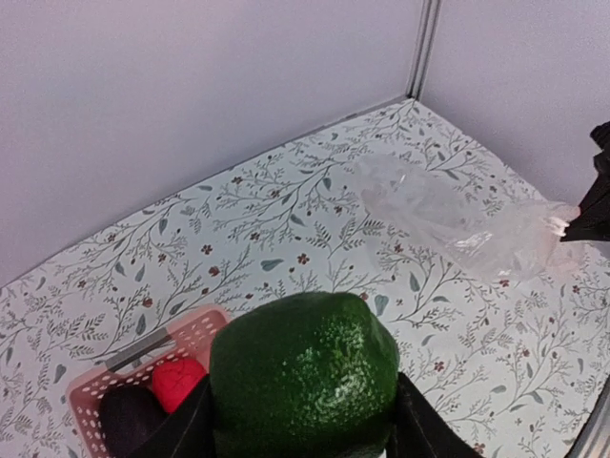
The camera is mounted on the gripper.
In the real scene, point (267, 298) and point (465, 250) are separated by 31.2 cm, point to point.
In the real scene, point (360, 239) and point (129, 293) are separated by 35.1 cm, point to point.
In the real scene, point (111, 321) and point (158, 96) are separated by 32.5 cm, point to point.
